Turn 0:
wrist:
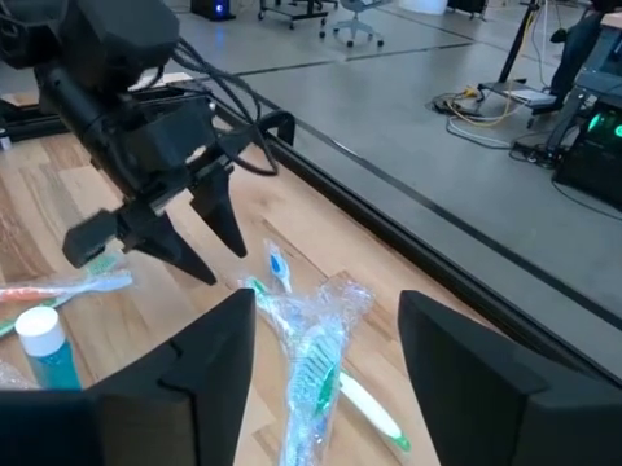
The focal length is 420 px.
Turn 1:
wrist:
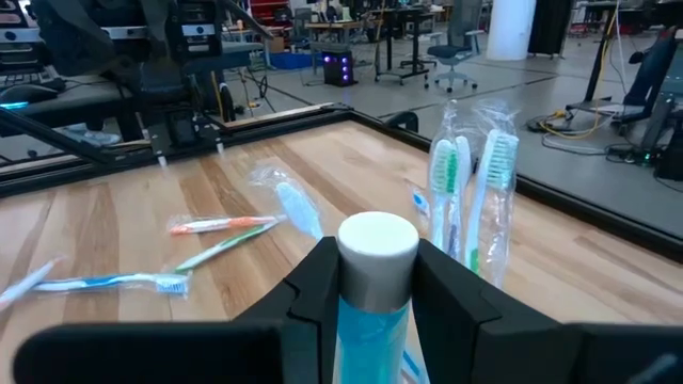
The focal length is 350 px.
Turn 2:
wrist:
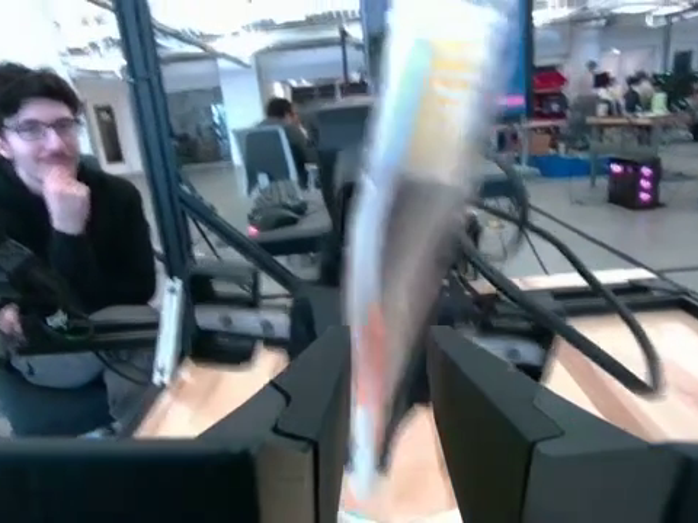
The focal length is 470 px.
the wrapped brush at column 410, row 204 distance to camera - 0.10 m.
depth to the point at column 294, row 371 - 0.08 m.
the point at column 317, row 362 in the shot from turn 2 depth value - 0.08 m.
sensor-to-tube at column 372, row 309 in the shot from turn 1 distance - 0.09 m.
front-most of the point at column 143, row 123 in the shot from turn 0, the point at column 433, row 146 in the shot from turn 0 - The point at column 143, row 123 in the shot from turn 0.
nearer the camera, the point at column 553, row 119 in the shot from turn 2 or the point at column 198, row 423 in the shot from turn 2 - The point at column 198, row 423 in the shot from turn 2.
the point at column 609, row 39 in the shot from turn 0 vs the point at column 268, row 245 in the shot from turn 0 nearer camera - The point at column 268, row 245 in the shot from turn 0.
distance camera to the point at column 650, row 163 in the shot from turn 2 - 4.52 m.
